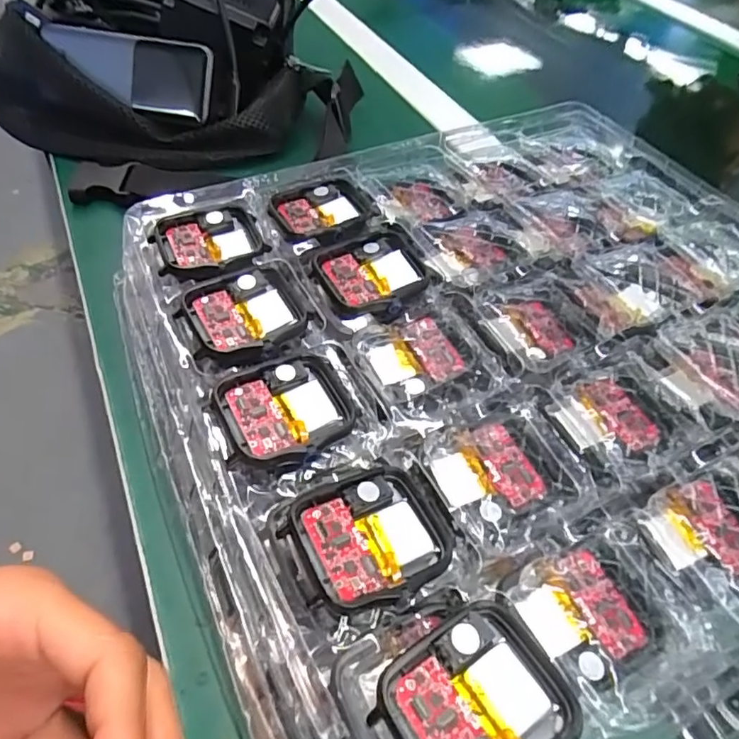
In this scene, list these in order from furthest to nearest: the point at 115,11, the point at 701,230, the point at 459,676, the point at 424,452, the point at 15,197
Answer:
1. the point at 15,197
2. the point at 115,11
3. the point at 701,230
4. the point at 424,452
5. the point at 459,676

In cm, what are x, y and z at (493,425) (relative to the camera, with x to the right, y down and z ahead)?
(4.5, 2.0, 20.5)

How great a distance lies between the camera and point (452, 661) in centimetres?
14.8

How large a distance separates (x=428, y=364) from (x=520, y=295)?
5.6 cm

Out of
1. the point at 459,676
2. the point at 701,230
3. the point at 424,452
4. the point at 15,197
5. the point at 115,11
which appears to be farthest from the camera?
the point at 15,197

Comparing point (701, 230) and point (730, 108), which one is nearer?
point (701, 230)

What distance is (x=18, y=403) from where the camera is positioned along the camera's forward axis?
1.06m

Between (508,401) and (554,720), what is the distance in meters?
0.10

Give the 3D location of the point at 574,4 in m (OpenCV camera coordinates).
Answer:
(0.317, -0.569, 0.867)

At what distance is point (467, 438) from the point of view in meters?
0.20

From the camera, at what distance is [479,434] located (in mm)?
203

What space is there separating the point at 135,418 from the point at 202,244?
0.09m

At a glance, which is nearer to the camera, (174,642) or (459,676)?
(459,676)

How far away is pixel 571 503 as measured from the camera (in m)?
0.19

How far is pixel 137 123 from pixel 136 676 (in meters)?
0.36

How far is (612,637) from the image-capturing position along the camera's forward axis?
0.577ft

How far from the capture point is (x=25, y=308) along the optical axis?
1.19m

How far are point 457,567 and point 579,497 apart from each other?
0.05 metres

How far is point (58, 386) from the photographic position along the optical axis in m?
1.07

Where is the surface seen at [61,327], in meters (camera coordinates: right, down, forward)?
(-0.660, -0.091, 1.129)

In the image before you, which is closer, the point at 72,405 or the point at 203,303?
the point at 203,303

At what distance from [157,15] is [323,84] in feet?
0.44

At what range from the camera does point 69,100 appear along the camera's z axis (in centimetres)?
37.5
